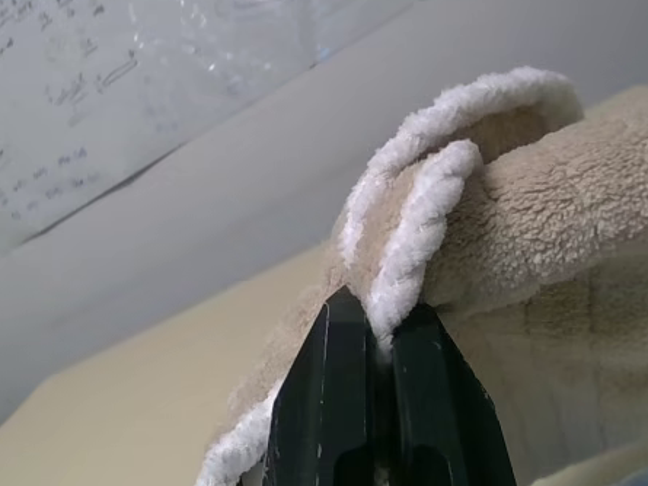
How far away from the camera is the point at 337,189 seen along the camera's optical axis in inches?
40.55

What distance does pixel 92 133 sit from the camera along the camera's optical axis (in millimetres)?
1029

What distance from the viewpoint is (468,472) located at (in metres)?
0.072

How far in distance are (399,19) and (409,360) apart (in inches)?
36.41

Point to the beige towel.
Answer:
(584,259)

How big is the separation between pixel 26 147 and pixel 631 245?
3.716 feet

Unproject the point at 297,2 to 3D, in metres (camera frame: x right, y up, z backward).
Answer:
(-0.042, 0.388, -0.928)

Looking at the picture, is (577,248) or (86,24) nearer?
(577,248)

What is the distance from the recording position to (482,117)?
128 millimetres

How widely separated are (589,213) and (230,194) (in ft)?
3.167

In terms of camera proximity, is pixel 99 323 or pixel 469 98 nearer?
pixel 469 98

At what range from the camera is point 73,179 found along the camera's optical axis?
106.4cm

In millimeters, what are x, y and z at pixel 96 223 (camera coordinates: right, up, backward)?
(-439, 37, -1094)

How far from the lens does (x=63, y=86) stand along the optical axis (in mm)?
1004

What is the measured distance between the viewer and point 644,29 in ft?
2.995

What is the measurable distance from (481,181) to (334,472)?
0.228 feet

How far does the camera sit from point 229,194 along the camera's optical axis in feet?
3.441

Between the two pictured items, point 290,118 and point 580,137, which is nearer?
point 580,137
